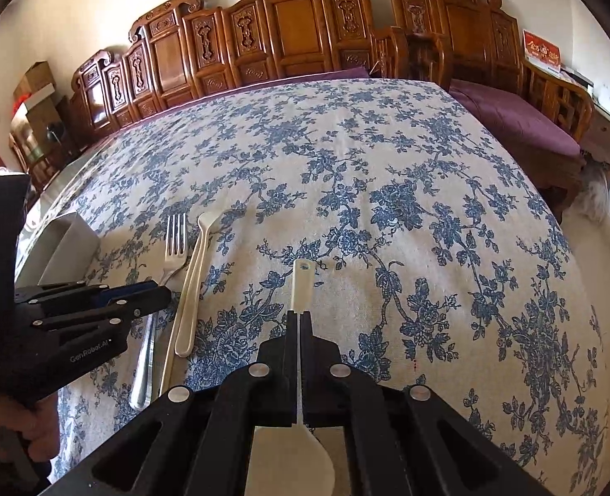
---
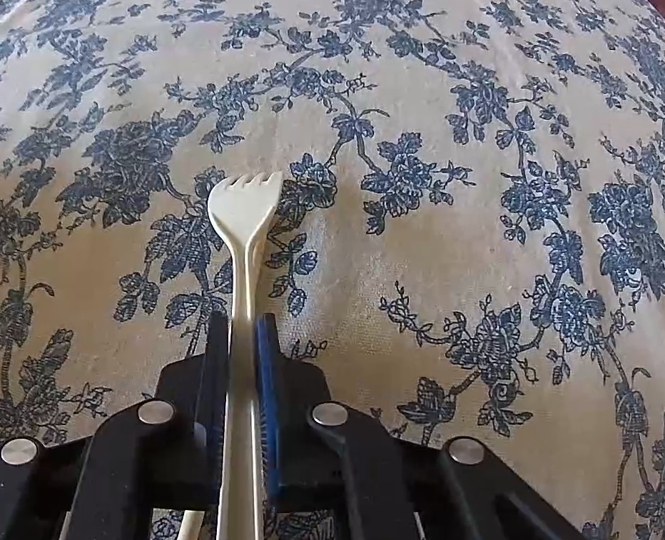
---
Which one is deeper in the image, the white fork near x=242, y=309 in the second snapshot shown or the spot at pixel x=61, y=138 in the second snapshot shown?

the spot at pixel x=61, y=138 in the second snapshot shown

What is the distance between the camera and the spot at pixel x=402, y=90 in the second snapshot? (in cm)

19.9 cm

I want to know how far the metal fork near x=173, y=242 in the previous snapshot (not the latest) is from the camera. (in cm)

22.4 cm

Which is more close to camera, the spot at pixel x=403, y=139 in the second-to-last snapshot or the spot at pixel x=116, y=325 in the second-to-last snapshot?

the spot at pixel x=116, y=325 in the second-to-last snapshot

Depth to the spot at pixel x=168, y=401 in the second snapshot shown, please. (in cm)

8.4 cm

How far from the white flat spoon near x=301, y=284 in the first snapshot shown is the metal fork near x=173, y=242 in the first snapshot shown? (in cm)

13.8 cm

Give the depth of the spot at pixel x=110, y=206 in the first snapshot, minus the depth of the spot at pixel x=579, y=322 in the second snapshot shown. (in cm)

16.6 cm

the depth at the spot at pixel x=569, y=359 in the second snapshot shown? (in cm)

13.7 cm

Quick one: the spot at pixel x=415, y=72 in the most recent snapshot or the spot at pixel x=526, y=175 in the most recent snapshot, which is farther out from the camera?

the spot at pixel x=415, y=72 in the most recent snapshot

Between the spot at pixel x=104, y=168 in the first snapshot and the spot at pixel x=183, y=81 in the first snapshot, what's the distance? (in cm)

92.7 cm

